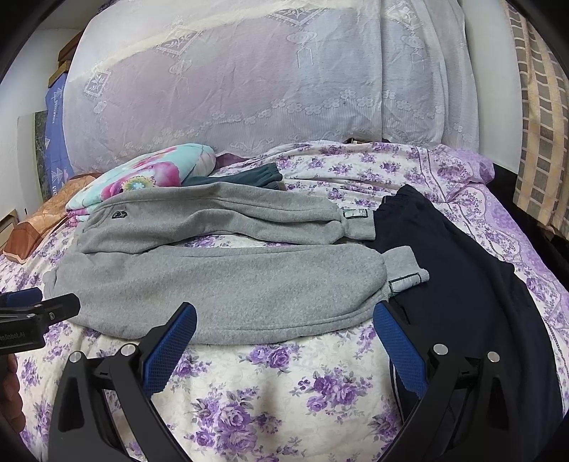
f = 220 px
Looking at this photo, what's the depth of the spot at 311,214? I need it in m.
approx. 0.383 m

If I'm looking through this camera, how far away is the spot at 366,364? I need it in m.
approx. 0.184 m

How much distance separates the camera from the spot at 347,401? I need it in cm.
approx. 15.0 cm

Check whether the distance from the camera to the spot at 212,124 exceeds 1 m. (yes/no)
no

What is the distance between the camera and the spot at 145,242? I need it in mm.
approx. 357 mm

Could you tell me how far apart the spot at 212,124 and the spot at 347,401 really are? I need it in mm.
approx. 846 mm

